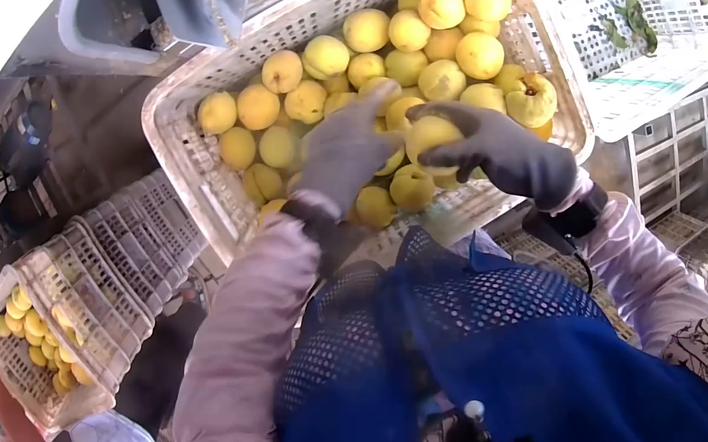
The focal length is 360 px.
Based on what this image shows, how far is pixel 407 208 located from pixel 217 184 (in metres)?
0.28

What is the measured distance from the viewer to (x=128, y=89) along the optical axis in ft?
4.04

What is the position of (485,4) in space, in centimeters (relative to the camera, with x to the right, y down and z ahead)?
(16.7, -29.2, 39.3)

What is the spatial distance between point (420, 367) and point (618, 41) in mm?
866

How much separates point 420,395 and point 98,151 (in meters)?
1.30

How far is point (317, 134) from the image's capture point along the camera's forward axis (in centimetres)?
40.6

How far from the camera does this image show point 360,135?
0.40 m

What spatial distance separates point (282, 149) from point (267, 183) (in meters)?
0.06

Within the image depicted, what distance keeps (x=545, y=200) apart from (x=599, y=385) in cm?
21.3

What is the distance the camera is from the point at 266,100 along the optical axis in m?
0.53

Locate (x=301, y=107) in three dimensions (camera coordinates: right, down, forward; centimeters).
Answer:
(-8.7, -17.6, 54.2)

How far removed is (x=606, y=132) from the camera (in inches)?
16.26

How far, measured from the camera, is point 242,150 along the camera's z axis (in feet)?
1.84

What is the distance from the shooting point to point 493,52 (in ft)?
1.42

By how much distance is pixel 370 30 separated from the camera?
0.49 meters

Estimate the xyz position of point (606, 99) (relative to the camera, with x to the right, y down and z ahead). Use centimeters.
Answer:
(48.6, -23.9, 54.2)

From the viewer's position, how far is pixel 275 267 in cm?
33.1
